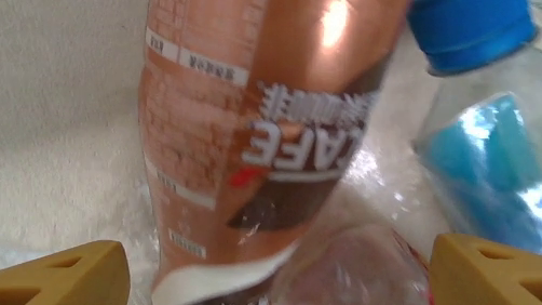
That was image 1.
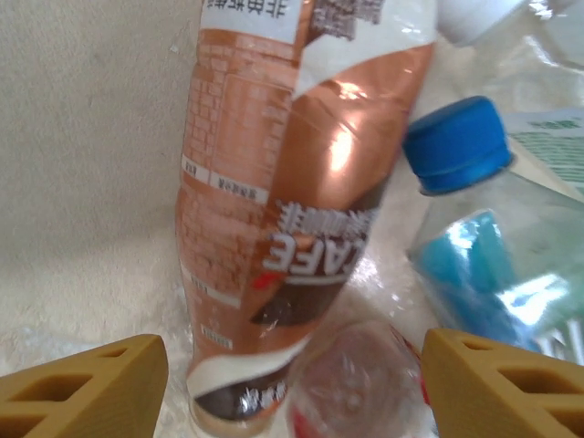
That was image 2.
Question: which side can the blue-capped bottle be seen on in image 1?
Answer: Right.

